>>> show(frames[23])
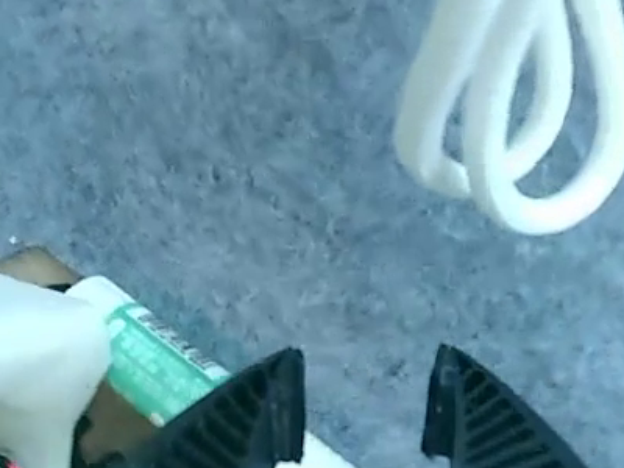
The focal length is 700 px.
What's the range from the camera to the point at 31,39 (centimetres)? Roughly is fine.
The distance from the camera to the point at 31,39 is 19 centimeters.
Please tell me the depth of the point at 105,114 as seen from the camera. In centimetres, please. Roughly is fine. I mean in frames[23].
The point at 105,114 appears at a camera distance of 18 centimeters.
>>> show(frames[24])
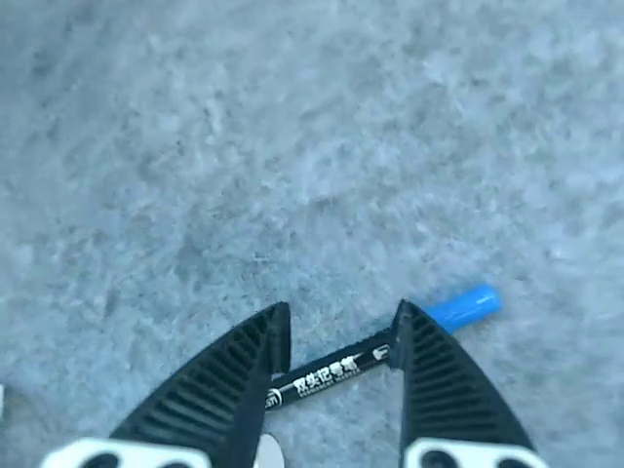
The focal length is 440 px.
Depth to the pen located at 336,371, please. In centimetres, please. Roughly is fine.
The camera is separated from the pen located at 336,371 by 15 centimeters.
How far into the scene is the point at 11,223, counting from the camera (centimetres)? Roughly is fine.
The estimated depth of the point at 11,223 from the camera is 16 centimeters.
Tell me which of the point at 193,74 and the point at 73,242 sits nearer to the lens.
When the point at 193,74 and the point at 73,242 are compared by distance to the camera, the closer is the point at 193,74.
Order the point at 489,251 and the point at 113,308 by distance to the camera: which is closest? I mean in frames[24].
Looking at the point at 489,251 and the point at 113,308, what sits nearer the lens is the point at 489,251.
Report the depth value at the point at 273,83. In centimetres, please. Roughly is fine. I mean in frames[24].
From where the picture was taken, the point at 273,83 is about 13 centimeters away.
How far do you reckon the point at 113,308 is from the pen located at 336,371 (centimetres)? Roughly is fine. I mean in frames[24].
The segment joining the point at 113,308 and the pen located at 336,371 has a length of 9 centimeters.
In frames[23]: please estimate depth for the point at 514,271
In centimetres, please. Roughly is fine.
The depth at the point at 514,271 is 15 centimeters.
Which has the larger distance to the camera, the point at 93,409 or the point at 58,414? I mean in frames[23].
In terms of distance to the camera, between the point at 93,409 and the point at 58,414 the larger belongs to the point at 93,409.
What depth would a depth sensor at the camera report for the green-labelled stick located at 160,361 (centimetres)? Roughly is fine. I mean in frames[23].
The camera is separated from the green-labelled stick located at 160,361 by 16 centimeters.
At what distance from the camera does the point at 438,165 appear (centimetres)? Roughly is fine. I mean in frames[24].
The point at 438,165 lies at roughly 13 centimeters from the camera.
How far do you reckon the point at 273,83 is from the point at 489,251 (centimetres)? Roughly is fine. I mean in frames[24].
The 3D distance between the point at 273,83 and the point at 489,251 comes to 8 centimeters.
